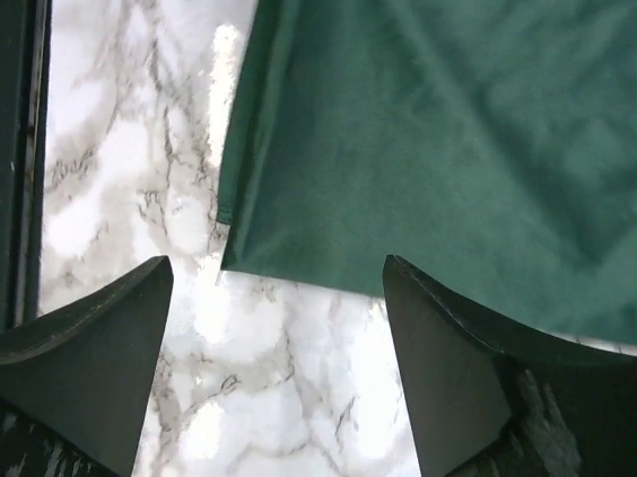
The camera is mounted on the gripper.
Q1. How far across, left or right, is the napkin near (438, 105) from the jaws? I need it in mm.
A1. 87 millimetres to the right, approximately.

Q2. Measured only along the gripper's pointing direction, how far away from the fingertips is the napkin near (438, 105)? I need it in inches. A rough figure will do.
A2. Looks like 5 inches.

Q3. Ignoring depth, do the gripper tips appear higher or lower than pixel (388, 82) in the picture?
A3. The gripper tips are lower in the picture.

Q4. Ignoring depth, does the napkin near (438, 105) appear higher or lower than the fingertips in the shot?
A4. In the shot, the napkin near (438, 105) appears higher than the fingertips.

